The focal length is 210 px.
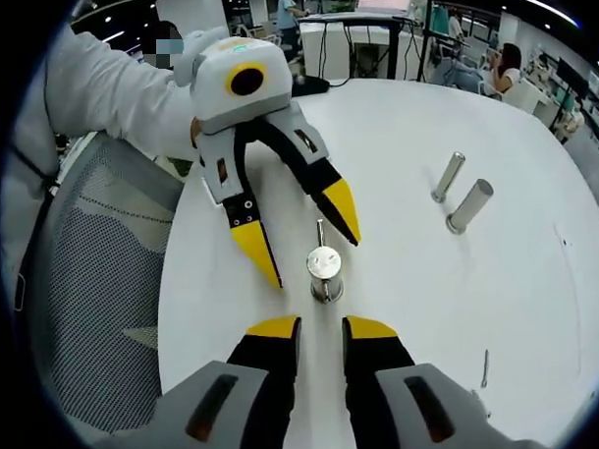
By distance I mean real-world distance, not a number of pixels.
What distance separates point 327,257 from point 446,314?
0.126m

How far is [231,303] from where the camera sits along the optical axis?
0.558 ft

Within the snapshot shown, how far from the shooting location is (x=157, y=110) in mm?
154

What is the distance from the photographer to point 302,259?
0.183 metres

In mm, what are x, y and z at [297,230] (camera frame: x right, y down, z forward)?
(-2, 6, 199)

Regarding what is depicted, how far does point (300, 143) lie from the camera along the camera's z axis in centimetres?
15.1

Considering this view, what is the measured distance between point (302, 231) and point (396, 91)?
14.71 inches

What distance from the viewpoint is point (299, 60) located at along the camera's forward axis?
2590mm

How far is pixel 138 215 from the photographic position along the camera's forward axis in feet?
0.758

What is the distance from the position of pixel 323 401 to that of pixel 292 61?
3.726m

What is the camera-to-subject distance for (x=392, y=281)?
0.523ft

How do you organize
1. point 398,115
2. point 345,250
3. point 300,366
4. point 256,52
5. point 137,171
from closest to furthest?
point 256,52 → point 300,366 → point 345,250 → point 137,171 → point 398,115

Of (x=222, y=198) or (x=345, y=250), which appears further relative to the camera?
(x=345, y=250)

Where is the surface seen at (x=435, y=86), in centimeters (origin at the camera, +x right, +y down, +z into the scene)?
(34.0, -35.7, 35.7)

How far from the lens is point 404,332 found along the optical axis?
0.443ft

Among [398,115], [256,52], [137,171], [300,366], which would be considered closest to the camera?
[256,52]

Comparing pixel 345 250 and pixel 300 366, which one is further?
pixel 345 250

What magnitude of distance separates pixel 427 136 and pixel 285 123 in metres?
0.234

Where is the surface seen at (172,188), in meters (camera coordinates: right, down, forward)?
(-0.187, -0.053, 0.260)

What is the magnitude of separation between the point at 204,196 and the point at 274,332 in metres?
0.210

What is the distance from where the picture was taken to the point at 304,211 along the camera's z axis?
20.9 centimetres

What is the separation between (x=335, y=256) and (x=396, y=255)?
0.088m

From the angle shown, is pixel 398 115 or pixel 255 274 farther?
pixel 398 115
